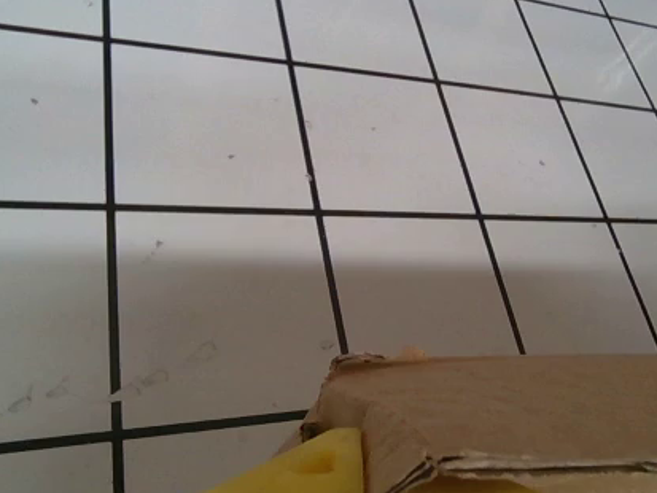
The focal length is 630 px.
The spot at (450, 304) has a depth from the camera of 32.4 centimeters.
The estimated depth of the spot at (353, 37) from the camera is 39.4 centimeters.
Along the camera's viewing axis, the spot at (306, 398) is 27.3 centimeters out.
